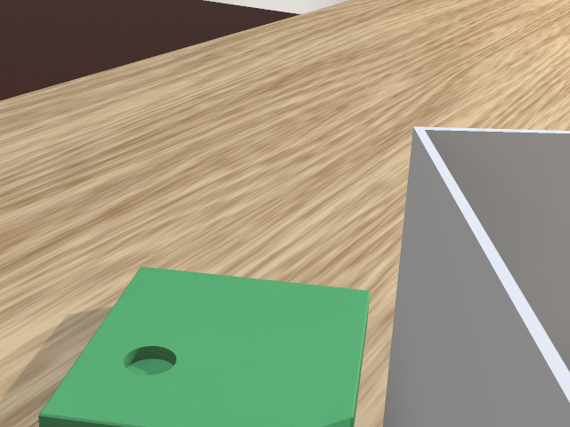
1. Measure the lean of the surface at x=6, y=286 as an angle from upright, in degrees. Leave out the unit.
90
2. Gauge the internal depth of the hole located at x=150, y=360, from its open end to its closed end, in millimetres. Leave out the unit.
4
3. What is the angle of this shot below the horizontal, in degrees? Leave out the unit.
24
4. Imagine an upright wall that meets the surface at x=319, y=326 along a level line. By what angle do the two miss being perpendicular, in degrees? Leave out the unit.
0
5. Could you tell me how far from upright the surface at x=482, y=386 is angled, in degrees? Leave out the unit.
0
